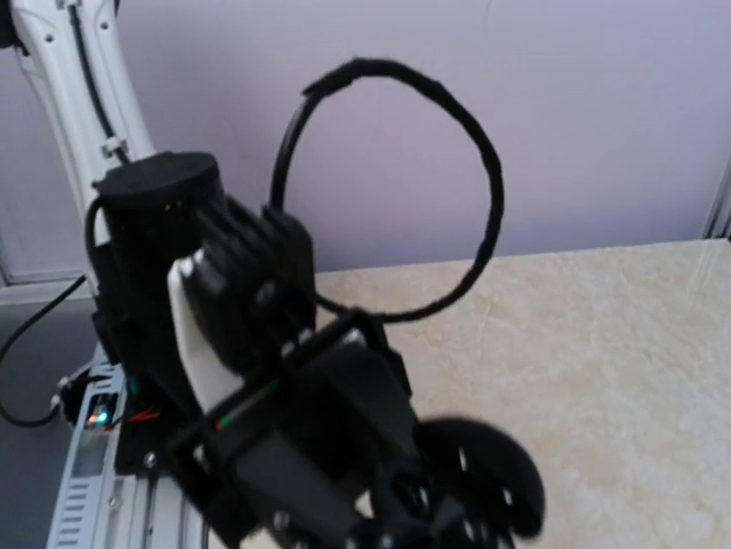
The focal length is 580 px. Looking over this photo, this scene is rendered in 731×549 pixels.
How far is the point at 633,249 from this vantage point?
74.6 centimetres

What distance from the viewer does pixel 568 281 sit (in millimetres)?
690

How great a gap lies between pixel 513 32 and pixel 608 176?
25.5cm

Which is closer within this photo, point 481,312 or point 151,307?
point 151,307

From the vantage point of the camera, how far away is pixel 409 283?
68.9 cm

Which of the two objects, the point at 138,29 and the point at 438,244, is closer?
the point at 138,29

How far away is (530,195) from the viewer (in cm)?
74.9

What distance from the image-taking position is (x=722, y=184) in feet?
2.569

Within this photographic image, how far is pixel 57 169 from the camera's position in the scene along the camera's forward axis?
622 mm

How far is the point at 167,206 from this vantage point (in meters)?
0.232

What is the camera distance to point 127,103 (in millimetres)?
325

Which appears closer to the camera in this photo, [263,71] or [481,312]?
[263,71]

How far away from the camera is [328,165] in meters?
0.679

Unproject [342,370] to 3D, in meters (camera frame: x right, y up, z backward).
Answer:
(-0.006, -0.034, -0.208)

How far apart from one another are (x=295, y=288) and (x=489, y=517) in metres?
0.082

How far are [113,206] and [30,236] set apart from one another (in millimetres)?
532

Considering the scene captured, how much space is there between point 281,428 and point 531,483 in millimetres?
86

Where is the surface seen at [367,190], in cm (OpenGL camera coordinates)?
(0.9, 10.3, -70.8)

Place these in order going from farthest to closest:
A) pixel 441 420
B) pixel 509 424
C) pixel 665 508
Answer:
pixel 509 424 > pixel 665 508 > pixel 441 420

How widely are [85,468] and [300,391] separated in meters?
0.375

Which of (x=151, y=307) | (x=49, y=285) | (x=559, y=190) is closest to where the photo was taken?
(x=151, y=307)

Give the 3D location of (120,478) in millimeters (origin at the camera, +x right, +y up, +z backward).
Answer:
(-207, -176, -467)

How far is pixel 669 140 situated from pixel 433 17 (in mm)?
383
